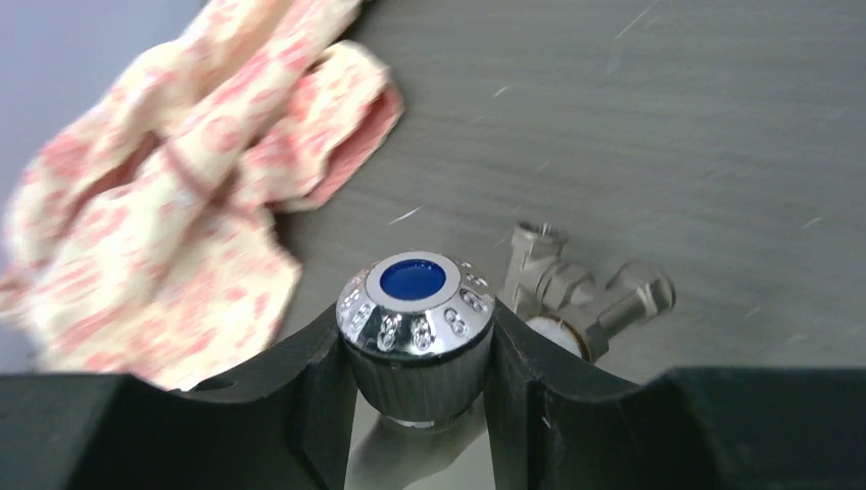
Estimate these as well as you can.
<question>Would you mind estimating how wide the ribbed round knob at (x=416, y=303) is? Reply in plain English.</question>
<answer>Approximately 1.4 inches.</answer>
